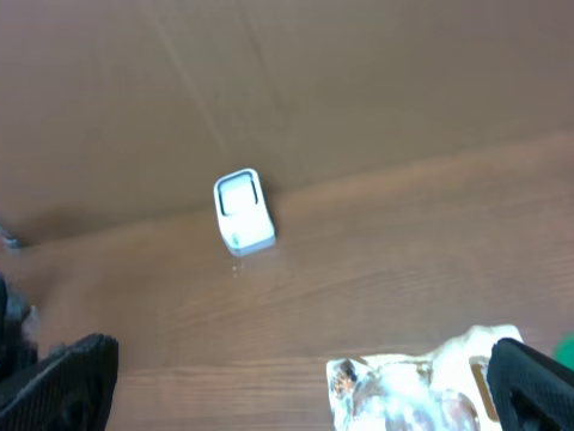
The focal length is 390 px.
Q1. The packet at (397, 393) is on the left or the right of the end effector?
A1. right

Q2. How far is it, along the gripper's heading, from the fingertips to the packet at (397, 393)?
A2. 23.2 cm

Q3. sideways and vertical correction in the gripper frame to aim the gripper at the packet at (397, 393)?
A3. 10.0 cm right, then 28.3 cm down

